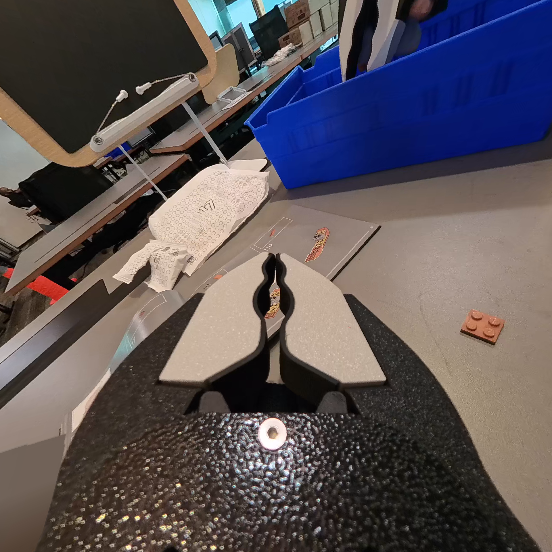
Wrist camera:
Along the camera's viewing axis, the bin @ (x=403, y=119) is 22 cm out.
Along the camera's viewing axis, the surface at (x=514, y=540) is 4 cm out.
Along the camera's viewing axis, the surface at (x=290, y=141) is 28 cm out.
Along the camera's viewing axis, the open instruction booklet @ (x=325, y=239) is 24 cm out.
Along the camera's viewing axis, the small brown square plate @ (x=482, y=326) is 14 cm out.
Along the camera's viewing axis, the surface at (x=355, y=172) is 29 cm out.
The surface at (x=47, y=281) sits 244 cm from the camera.
